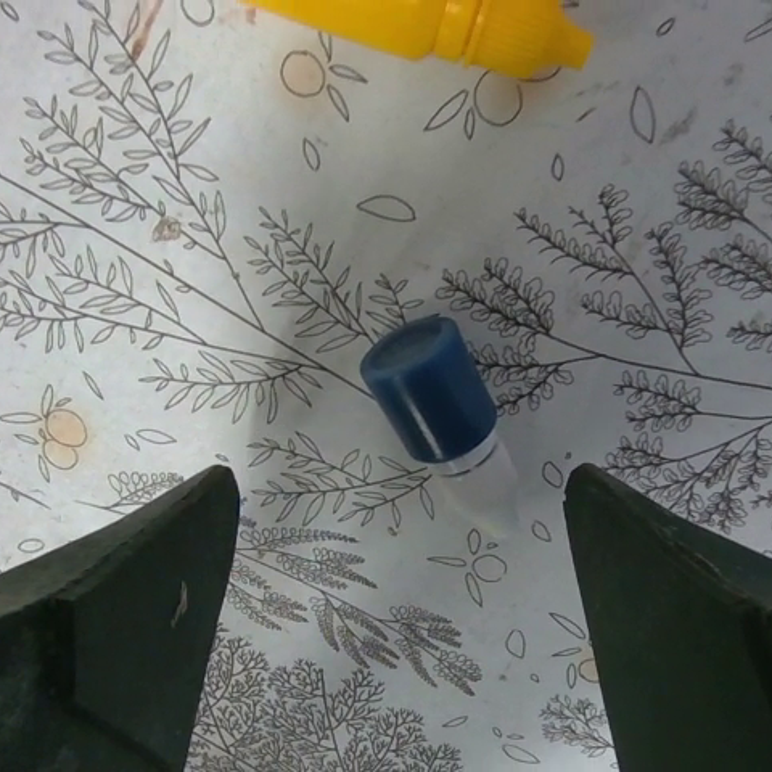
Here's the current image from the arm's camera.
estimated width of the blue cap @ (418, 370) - 0.8 inches.
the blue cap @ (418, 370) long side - 1.2 inches.
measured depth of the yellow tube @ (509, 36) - 4.4 inches.
